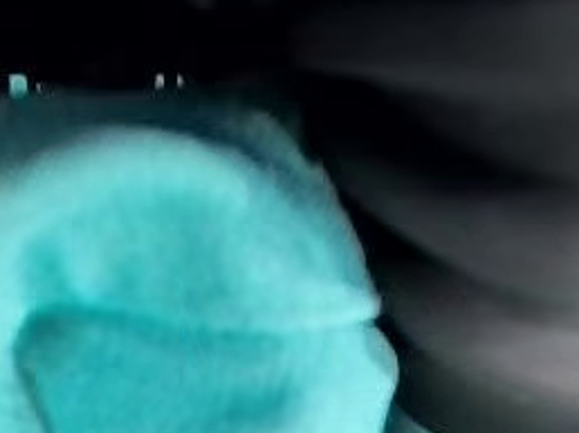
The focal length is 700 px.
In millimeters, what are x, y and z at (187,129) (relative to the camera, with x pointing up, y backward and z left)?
(7, -59, 8)

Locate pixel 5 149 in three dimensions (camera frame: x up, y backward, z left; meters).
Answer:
(0.006, -0.058, 0.024)

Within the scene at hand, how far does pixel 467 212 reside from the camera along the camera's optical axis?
56mm

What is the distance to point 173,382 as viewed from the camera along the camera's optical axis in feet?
0.193

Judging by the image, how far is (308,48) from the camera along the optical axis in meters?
0.058

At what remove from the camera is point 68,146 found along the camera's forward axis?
5.8 cm

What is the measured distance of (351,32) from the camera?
5.5cm

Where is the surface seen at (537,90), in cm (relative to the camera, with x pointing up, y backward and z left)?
(0.8, -5.1, -1.6)

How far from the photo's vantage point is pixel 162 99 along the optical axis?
6.0 centimetres

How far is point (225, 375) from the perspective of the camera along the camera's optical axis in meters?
0.060

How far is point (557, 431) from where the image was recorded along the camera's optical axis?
74mm

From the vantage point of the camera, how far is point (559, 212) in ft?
0.184
